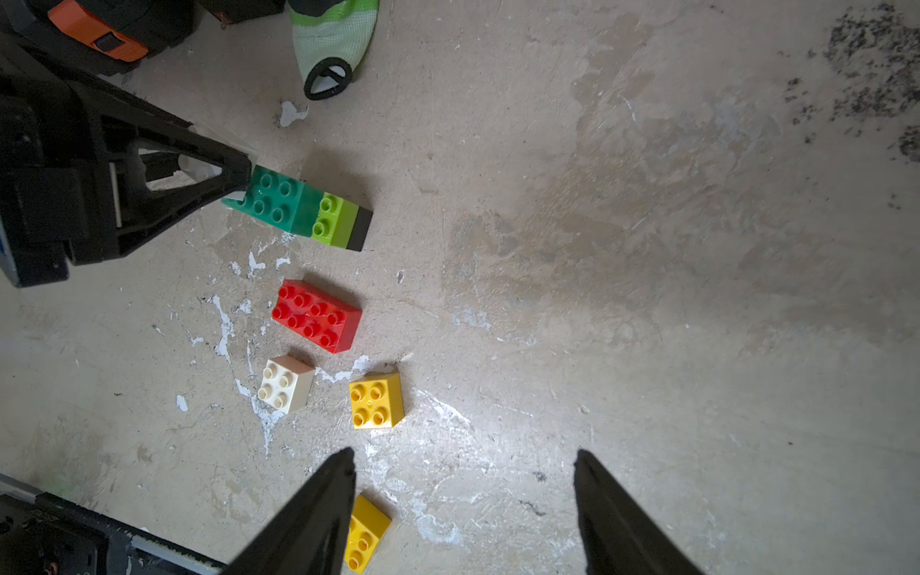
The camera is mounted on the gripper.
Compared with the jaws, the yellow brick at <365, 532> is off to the left.
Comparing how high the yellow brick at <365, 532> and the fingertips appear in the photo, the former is lower.
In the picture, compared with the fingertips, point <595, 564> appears lower.
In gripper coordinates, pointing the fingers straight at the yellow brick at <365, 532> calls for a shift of 7 cm left and 16 cm down.
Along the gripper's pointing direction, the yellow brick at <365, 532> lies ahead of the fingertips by 7 cm.
